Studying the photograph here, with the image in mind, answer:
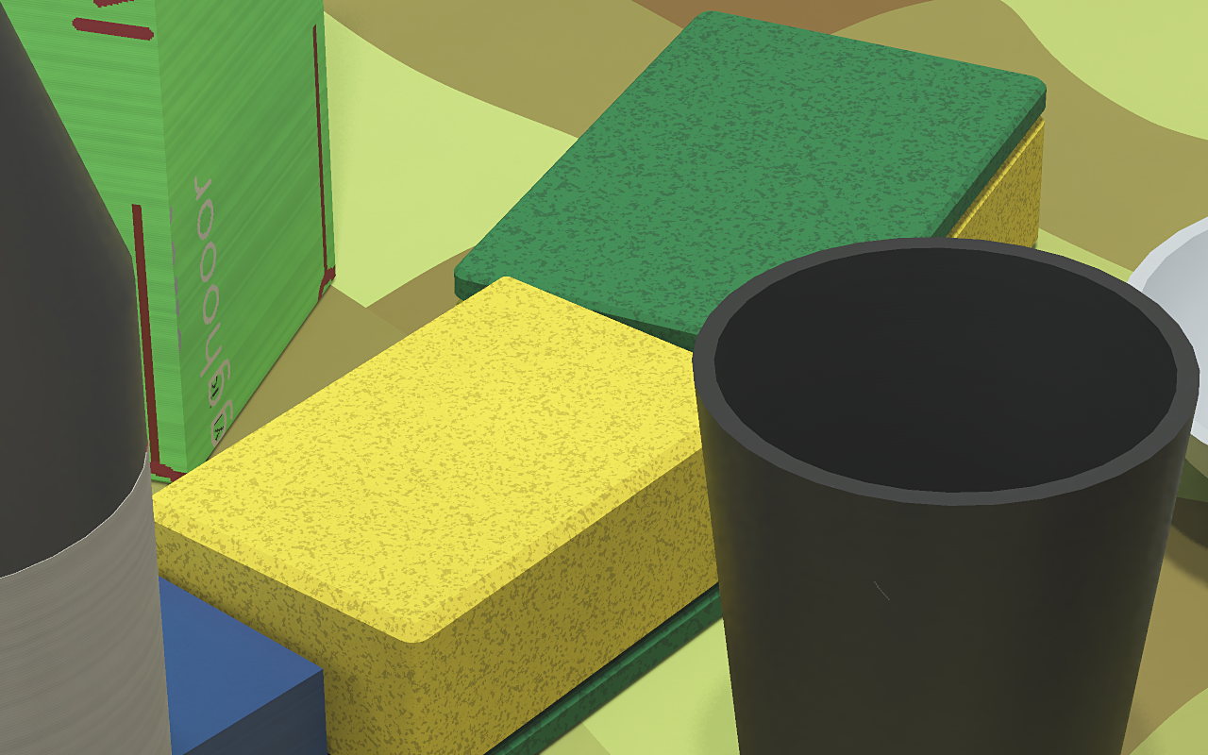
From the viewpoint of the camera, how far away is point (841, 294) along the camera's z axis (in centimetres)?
58.7

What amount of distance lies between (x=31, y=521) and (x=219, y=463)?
0.162 metres

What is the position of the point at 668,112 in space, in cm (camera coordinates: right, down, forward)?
(1.1, -4.7, 74.3)

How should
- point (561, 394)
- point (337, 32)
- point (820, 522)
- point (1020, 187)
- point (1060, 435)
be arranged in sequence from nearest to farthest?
point (820, 522) < point (1060, 435) < point (561, 394) < point (1020, 187) < point (337, 32)

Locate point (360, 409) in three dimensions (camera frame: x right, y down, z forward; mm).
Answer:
(-38, 5, 654)

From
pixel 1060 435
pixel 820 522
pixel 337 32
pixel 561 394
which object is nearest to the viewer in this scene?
pixel 820 522

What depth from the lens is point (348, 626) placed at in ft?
2.007

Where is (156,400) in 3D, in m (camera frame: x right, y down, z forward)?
(-0.074, 0.004, 0.696)

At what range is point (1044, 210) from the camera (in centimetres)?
78.1

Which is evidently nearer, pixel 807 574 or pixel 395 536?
pixel 807 574

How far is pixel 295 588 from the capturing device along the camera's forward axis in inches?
24.26

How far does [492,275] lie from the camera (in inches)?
27.39

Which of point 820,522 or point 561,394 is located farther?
point 561,394

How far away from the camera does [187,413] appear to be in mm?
697

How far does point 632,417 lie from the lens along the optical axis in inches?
25.65

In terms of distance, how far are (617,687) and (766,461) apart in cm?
11.8

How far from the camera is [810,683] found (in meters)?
0.560

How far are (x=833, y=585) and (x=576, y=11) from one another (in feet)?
1.056

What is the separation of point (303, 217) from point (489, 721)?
0.142m

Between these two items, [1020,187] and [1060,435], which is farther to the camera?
[1020,187]

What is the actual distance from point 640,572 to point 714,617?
0.027 metres

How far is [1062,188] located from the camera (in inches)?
31.03

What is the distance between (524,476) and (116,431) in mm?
157
